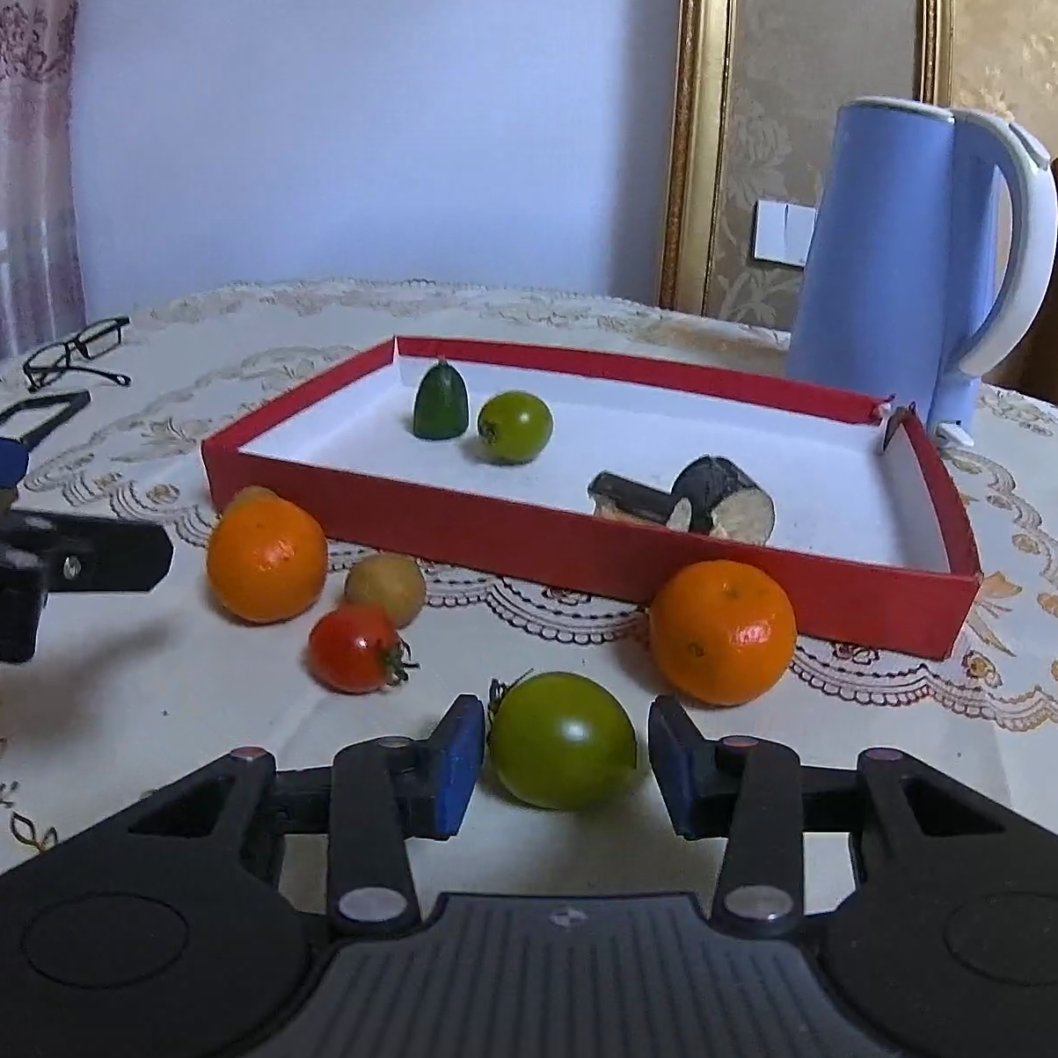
Trimming a strip off just one side edge, which side, left or right, would you crop to cut out the dark green fruit seen at [441, 402] but keep the blue kettle? Answer: left
From the camera's view, which side of the blue kettle faces away from the dark green fruit seen at [441, 402], left or right, so a sideways reach there won't hit the dark green fruit seen at [441, 402]? Answer: right
